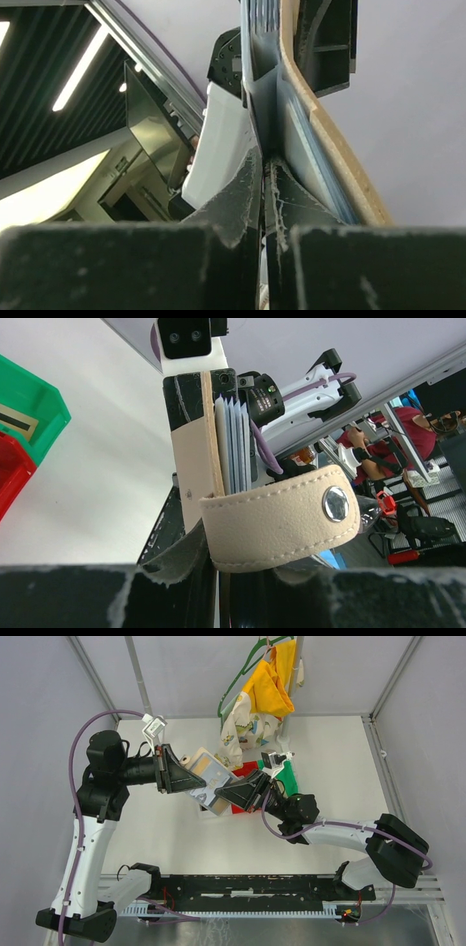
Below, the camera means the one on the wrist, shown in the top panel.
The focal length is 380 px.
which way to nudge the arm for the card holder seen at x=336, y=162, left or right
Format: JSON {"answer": "right"}
